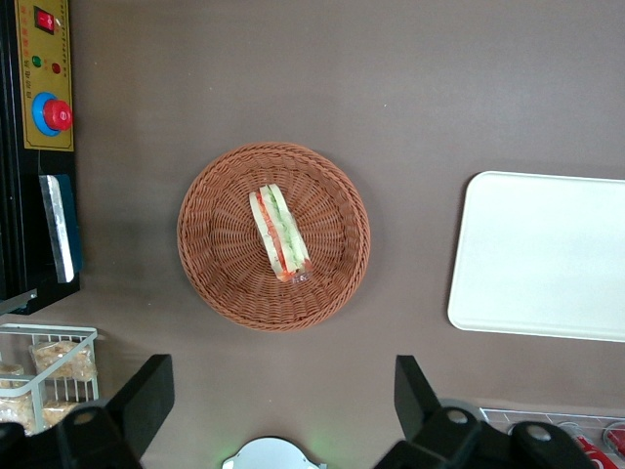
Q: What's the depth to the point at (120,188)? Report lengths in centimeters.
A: 61.8
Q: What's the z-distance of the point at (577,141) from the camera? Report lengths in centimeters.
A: 56.7
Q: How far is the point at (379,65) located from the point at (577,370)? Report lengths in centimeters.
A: 61.0
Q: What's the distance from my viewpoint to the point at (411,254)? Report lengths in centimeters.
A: 62.0
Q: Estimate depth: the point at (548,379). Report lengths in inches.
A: 25.9
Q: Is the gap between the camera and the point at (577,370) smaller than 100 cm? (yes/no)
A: yes
